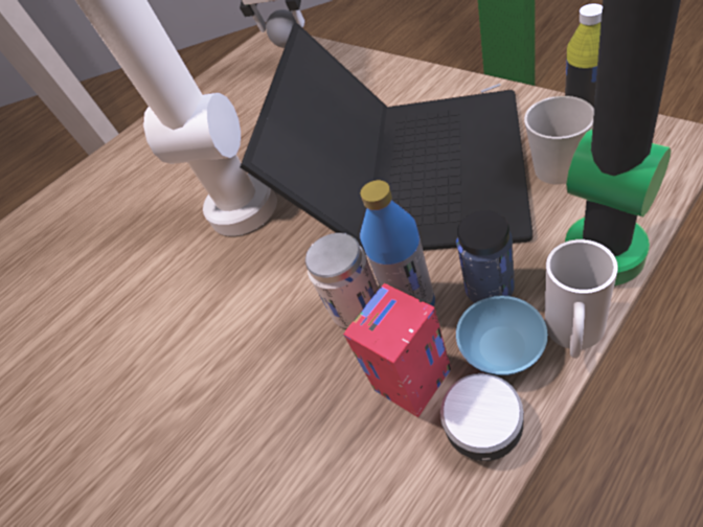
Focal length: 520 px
* **more distant: the laptop located at [398, 145] or the jar located at [341, 276]:** The laptop
* **farther object (the bowl located at [501, 335] | the spot at [164, 193]):** The spot at [164, 193]
* **distance from the bowl located at [501, 335] to the laptop located at [398, 145]:** 0.395 m
* **lens-to-cup located at [557, 123] distance:** 0.732 m
* **the spot at [642, 132] range from camera:** 0.454 m
* **the spot at [524, 234] depth:** 0.678 m
* **distance camera to the spot at [292, 78]:** 0.773 m
